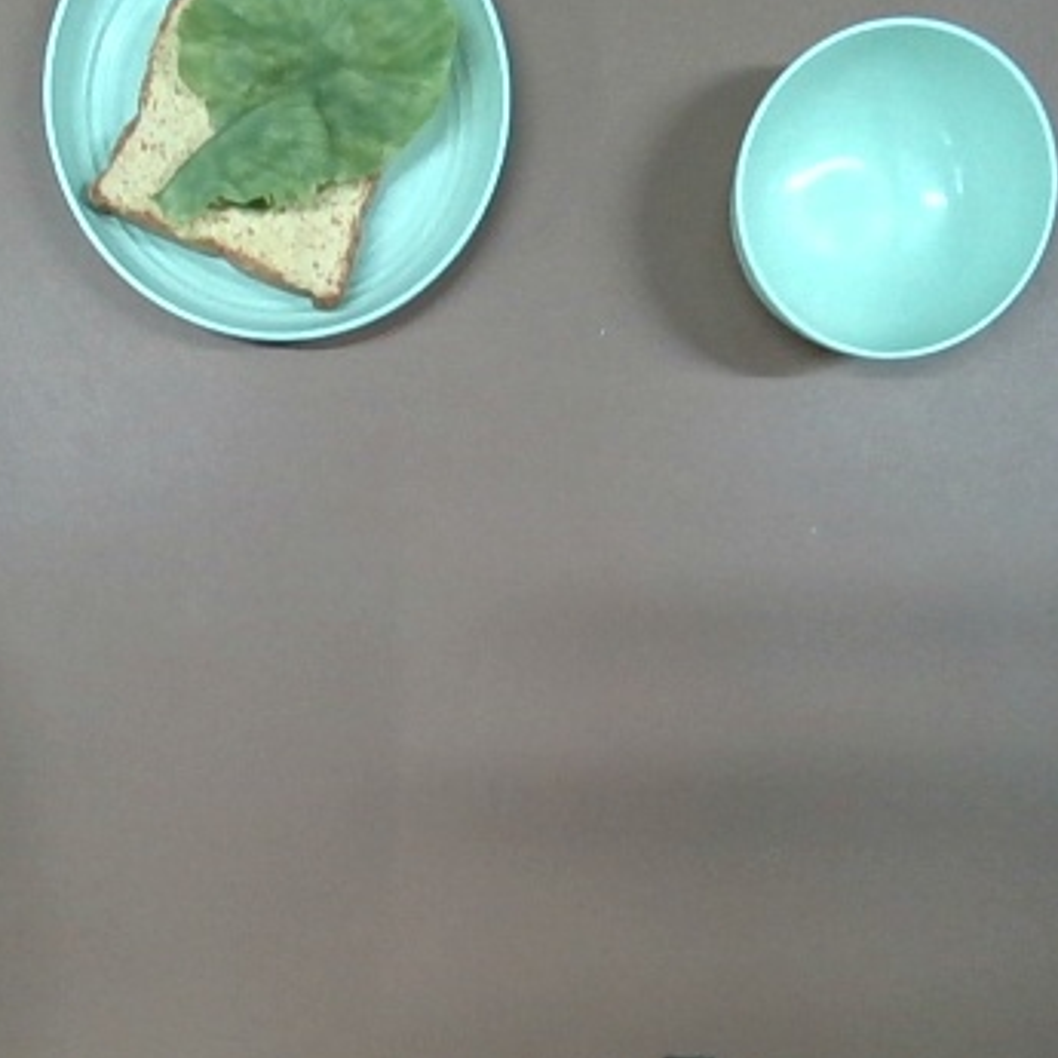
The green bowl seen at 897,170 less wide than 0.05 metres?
no
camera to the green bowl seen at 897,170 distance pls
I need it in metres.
That's 0.522 metres.
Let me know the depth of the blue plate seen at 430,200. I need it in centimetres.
Its depth is about 52.0 centimetres.
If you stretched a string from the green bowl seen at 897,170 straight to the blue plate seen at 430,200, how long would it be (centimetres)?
Looks like 20.7 centimetres.
